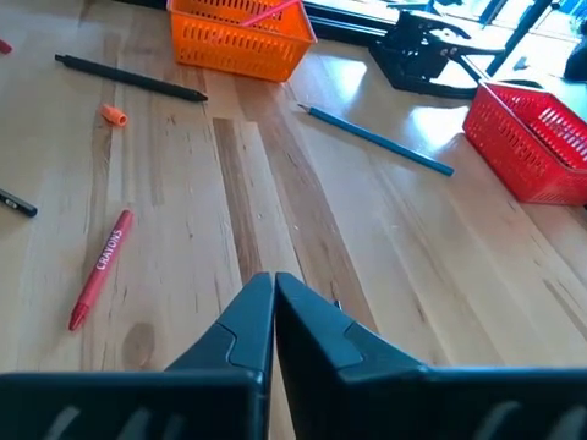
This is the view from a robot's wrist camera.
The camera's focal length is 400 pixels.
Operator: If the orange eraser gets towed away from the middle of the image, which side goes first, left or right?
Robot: left
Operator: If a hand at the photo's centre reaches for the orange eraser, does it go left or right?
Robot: left
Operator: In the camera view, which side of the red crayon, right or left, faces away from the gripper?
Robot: left
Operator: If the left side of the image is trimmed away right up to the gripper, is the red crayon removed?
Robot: yes
